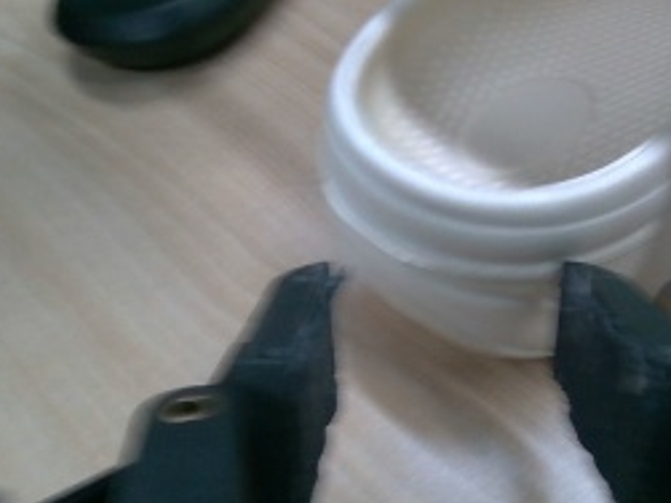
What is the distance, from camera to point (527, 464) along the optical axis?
130 mm

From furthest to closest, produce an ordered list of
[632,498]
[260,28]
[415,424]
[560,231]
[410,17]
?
1. [260,28]
2. [410,17]
3. [415,424]
4. [560,231]
5. [632,498]

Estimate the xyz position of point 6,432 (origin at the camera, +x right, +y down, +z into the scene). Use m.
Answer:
(-0.087, 0.048, 0.162)

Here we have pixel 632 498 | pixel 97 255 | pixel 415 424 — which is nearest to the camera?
pixel 632 498

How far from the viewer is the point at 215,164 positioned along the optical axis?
20.7 cm

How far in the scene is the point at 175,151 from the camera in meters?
0.215

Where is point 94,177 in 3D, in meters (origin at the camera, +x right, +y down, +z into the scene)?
(-0.083, -0.025, 0.215)

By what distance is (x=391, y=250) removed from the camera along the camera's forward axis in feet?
0.425

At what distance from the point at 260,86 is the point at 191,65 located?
3.5 cm

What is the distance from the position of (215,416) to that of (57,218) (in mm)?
162

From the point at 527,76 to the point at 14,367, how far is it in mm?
172

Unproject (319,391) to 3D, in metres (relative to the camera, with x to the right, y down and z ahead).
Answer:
(-0.002, 0.020, 0.082)

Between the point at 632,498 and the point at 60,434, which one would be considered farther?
the point at 60,434

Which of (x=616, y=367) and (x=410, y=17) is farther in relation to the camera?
(x=410, y=17)

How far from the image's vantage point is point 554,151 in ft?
0.531

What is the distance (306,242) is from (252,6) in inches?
4.49

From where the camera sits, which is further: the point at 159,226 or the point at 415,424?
the point at 159,226

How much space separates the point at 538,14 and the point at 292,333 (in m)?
0.145

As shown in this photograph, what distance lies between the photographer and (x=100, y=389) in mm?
164

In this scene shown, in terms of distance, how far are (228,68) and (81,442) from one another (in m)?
0.149

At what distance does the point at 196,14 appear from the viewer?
225 millimetres

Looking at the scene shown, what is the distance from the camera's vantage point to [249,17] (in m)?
0.248

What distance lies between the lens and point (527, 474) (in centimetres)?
12.8
